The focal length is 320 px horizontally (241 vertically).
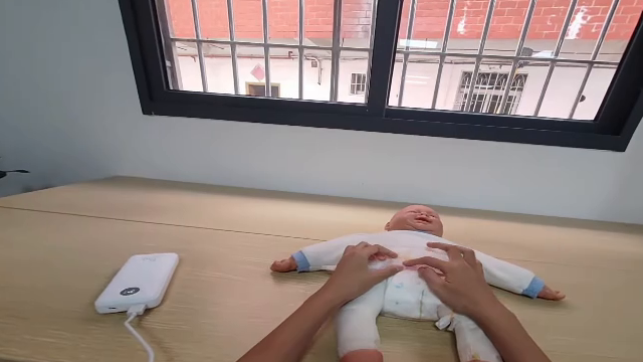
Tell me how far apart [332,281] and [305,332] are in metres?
0.09

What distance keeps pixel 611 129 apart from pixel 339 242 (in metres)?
0.91

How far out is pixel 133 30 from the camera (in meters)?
1.02

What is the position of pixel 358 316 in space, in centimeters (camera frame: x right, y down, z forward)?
(4.3, 21.3, 35.2)

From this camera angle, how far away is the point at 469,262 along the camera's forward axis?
1.302 ft

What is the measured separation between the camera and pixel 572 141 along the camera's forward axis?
2.973ft

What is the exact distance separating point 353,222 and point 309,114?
1.367ft

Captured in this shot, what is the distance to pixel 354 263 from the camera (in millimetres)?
405

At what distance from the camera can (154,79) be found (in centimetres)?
107.0

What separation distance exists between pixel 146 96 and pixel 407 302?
108.4 cm

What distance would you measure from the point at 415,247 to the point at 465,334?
0.19 meters

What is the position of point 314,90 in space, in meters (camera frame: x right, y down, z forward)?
(-0.055, -1.495, 4.306)

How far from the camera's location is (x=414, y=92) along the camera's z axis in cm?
444.4

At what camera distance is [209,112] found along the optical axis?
104.4cm

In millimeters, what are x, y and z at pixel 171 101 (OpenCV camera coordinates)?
(-432, -300, 1065)

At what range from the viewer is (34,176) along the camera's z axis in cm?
153.0

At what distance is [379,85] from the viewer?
3.028 feet

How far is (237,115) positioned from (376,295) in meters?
0.83
